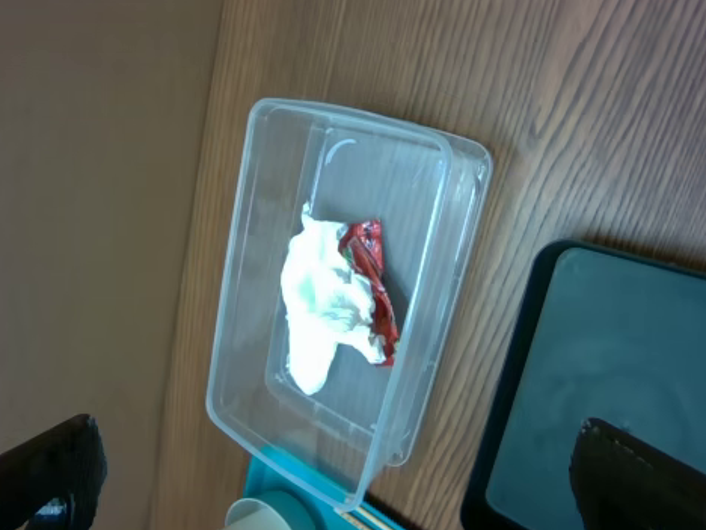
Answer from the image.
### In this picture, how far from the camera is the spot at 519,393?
0.418m

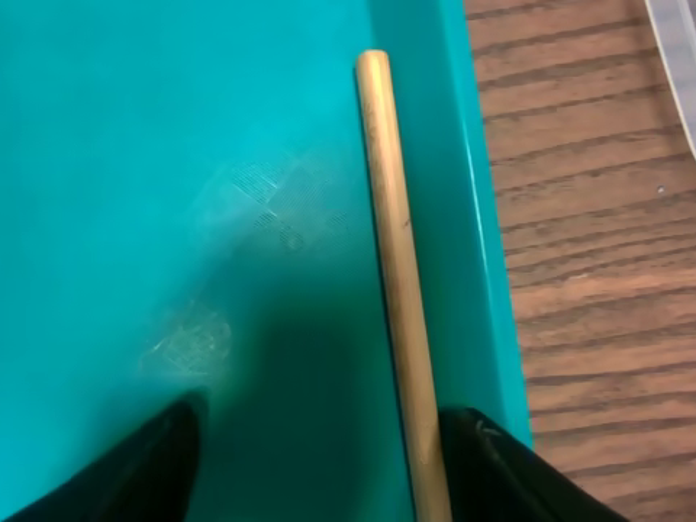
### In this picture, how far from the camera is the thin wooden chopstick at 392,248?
0.104m

